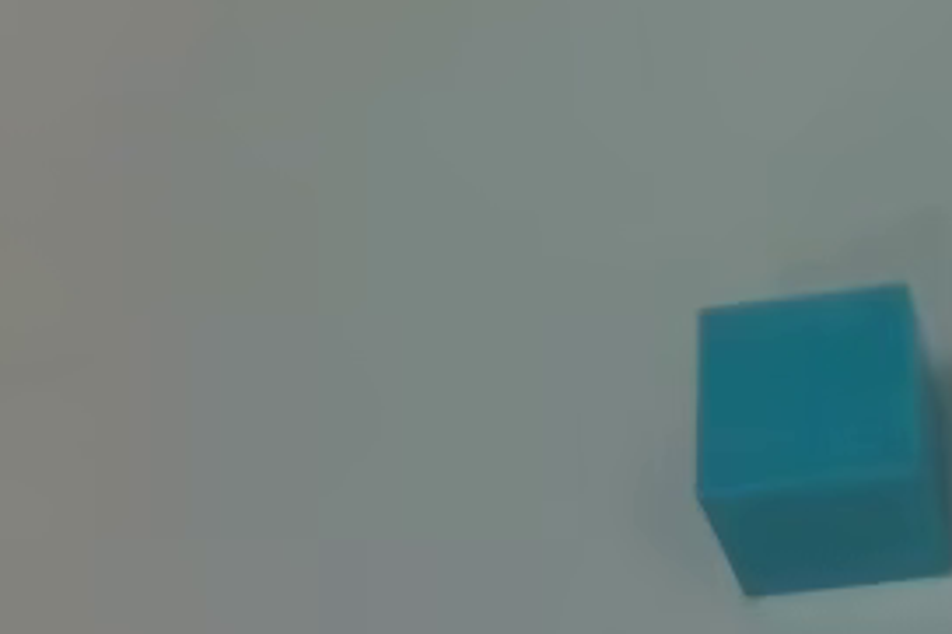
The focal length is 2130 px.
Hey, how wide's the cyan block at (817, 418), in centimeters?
Roughly 4.2 cm

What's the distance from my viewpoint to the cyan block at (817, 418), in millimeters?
Roughly 374 mm

